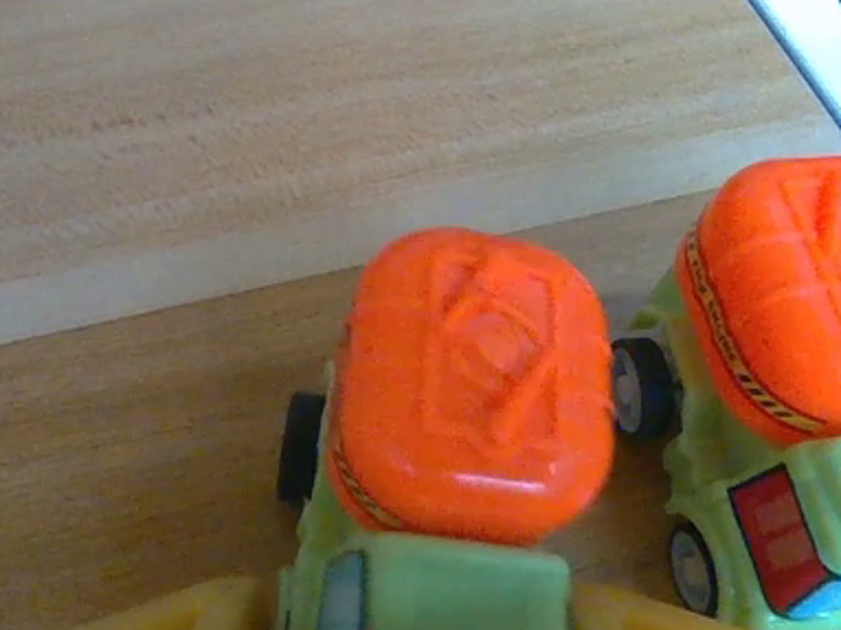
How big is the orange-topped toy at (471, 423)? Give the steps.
True span ~ 2.8 cm
Edges: (458, 535), (494, 237)
Span in pixels = sqrt((494 - 458)**2 + (535 - 237)**2) = 300 px
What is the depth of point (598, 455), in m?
0.073
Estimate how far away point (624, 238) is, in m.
0.130
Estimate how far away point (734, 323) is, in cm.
8.7
